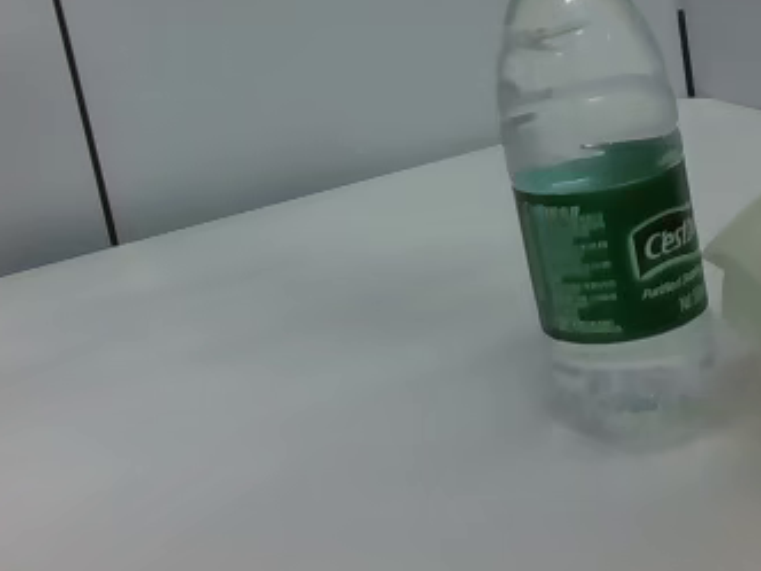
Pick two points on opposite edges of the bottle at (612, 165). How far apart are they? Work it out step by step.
Real span: about 5.8 cm
Endpoints: (512, 183), (681, 153)
Span in pixels = sqrt((681 - 512)^2 + (183 - 153)^2) = 172 px
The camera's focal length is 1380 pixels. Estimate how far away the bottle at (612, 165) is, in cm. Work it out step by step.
Distance = focal length * real span / span in pixels = 1380 * 5.8 / 172 = 46.5 cm
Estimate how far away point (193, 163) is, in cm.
88.3
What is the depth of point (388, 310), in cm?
65.6
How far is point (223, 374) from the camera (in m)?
0.61
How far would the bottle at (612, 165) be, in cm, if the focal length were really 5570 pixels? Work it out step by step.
Distance = focal length * real span / span in pixels = 5570 * 5.8 / 172 = 187.8 cm
